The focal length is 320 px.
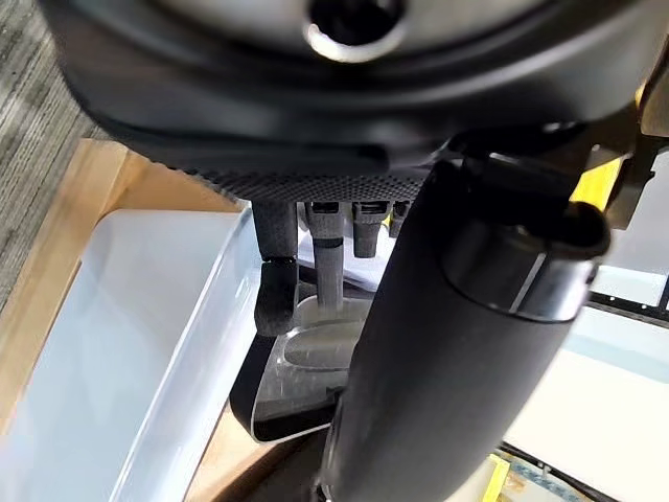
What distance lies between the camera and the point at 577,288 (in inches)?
2.37

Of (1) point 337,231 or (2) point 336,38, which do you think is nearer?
(2) point 336,38

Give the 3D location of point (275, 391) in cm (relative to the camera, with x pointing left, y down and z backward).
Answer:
(7.5, 12.8, -32.4)

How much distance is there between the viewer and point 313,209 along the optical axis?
0.491 ft

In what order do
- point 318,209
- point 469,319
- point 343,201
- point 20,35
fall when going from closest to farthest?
point 469,319, point 343,201, point 318,209, point 20,35

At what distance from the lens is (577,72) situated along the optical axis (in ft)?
0.137

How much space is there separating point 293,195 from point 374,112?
4.8 cm

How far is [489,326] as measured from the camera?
64 millimetres

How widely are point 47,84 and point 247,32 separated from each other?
618 mm

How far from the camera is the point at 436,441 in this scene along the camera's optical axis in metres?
0.082

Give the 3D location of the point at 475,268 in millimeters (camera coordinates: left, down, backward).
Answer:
(-24, 1, -61)

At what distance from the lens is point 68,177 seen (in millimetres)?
473

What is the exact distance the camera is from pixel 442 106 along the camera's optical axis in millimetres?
48

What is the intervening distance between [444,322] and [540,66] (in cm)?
4.6

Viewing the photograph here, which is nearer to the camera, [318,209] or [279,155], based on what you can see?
[279,155]

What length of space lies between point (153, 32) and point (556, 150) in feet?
0.208

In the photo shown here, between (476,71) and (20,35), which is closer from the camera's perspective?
(476,71)

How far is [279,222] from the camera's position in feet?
0.445

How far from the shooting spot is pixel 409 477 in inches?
3.55

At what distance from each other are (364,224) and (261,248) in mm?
50

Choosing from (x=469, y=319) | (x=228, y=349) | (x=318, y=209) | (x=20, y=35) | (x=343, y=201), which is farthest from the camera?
(x=20, y=35)

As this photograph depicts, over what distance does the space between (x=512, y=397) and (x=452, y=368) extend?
1.7 cm

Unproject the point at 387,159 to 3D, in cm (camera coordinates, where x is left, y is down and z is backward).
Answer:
(-0.7, -2.0, -6.0)
